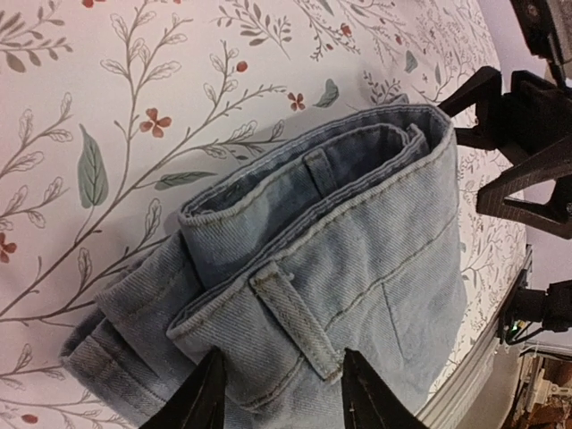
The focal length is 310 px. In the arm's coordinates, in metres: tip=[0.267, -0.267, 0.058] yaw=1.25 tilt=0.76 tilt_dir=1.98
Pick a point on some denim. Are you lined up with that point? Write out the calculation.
Denim: at (320, 250)
Where the gripper would land if it went straight down: (269, 355)
Gap right in the picture ≈ 0.022 m
Gap up in the picture ≈ 0.037 m
Picture right, in the arm's axes = (cos(yaw), sin(yaw)) = (cos(1.25), sin(1.25)) = (0.315, 0.949)
Picture up, in the arm's axes = (-sin(yaw), cos(yaw)) = (-0.949, 0.315)
Move = gap right * picture right + gap up * picture up = 0.022 * (0.315, 0.949) + 0.037 * (-0.949, 0.315) = (-0.028, 0.033) m
Goal = tip + move = (0.267, -0.267) + (-0.028, 0.033) = (0.239, -0.234) m
Length of the move = sqrt((-0.028)^2 + 0.033^2) = 0.043 m
Lined up (within 0.02 m)? 0.043 >= 0.02, so no
